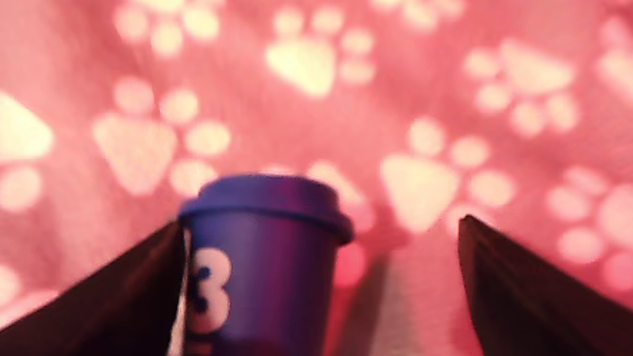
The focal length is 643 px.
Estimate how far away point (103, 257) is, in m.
0.14
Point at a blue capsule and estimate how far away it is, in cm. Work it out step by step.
Pixel: (262, 307)
Endpoints: (185, 302), (329, 304)
Span in the image = sqrt((329 - 185)^2 + (304 - 302)^2) = 144 px
Real span: about 2.5 cm
Distance = focal length * real span / span in the image = 643 * 2.5 / 144 = 11.2 cm
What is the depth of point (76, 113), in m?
0.15
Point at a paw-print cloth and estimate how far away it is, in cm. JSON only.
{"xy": [303, 33], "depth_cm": 17.5}
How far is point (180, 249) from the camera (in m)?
0.12
